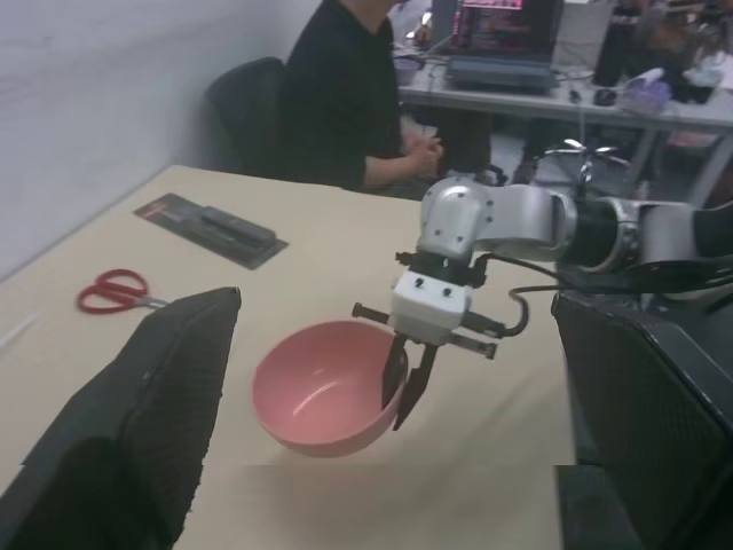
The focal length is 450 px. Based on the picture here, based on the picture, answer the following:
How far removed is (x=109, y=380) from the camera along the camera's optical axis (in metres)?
0.063

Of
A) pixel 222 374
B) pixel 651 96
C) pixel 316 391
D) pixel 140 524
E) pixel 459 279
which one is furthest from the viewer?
pixel 651 96

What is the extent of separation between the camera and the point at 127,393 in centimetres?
6.1

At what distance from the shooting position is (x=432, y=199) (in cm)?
36.4

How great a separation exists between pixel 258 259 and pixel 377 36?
634mm

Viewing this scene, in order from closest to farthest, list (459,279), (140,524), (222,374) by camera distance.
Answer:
(140,524), (222,374), (459,279)

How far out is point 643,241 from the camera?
0.359m

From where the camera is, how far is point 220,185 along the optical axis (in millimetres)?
886

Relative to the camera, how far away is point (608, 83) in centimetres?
130.3

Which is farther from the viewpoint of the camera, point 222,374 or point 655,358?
point 222,374

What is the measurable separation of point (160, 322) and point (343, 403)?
1.258 ft

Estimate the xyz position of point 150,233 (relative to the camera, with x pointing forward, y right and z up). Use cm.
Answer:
(75.8, -35.4, 7.6)

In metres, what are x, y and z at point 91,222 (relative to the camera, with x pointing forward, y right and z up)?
(0.796, -0.479, 0.099)

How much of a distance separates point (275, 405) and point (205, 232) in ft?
1.389

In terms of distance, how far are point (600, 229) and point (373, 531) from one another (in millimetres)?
314

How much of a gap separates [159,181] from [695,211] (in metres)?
0.880

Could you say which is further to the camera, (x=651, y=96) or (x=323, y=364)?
(x=651, y=96)

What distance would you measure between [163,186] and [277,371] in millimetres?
609

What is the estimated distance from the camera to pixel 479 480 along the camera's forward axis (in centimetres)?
41.1

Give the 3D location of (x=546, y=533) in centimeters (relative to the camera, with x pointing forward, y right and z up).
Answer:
(37.5, 15.7, -21.6)

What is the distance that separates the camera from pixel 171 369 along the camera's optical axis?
0.067 meters

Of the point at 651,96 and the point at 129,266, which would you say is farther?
the point at 651,96

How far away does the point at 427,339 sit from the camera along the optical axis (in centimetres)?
34.6
